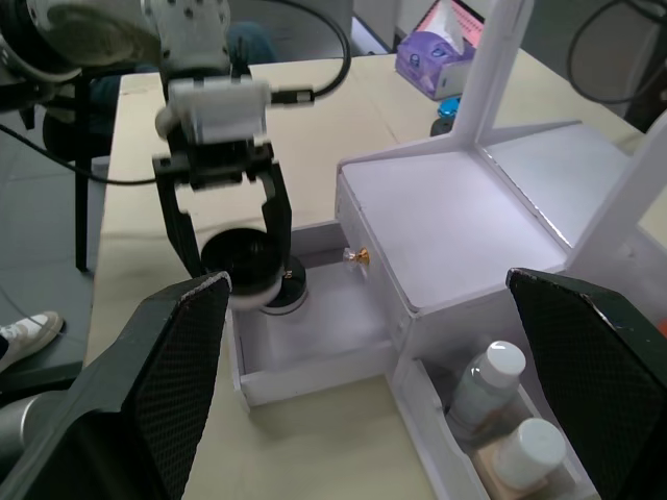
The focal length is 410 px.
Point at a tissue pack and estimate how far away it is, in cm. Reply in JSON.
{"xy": [429, 63], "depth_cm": 65.3}
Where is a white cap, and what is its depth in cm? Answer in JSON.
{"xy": [532, 452], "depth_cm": 20.0}
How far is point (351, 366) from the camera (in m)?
0.310
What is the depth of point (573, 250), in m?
0.260
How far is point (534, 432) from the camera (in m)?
0.206
